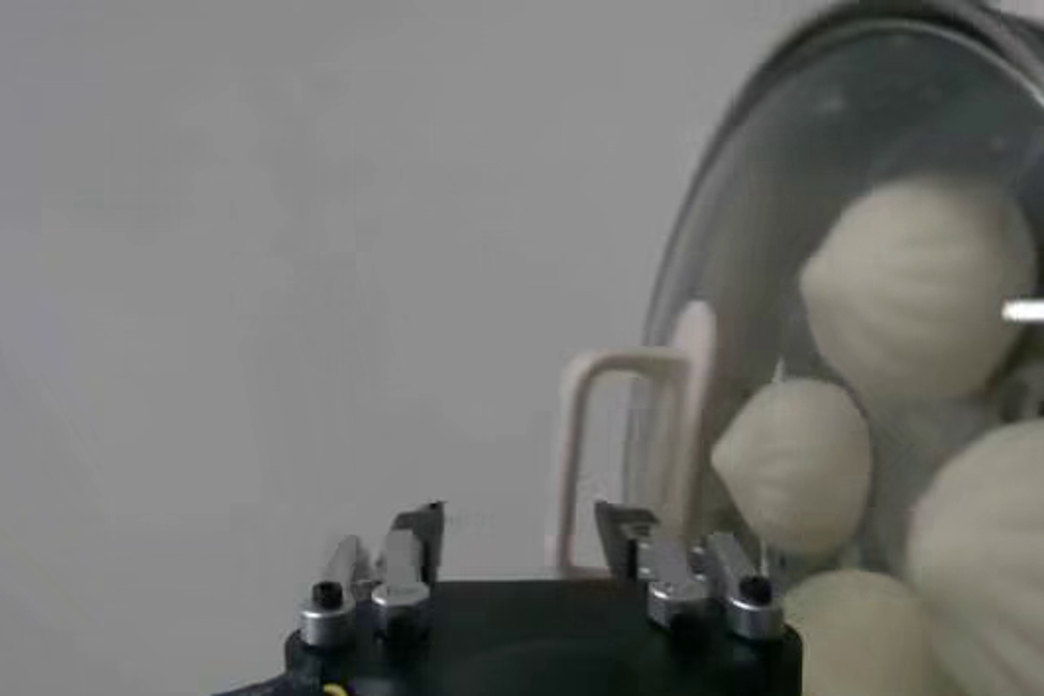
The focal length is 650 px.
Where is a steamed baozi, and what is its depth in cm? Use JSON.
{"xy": [921, 262], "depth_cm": 19.4}
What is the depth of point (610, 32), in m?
0.513
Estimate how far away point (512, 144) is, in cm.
51.3
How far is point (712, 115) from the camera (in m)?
0.516
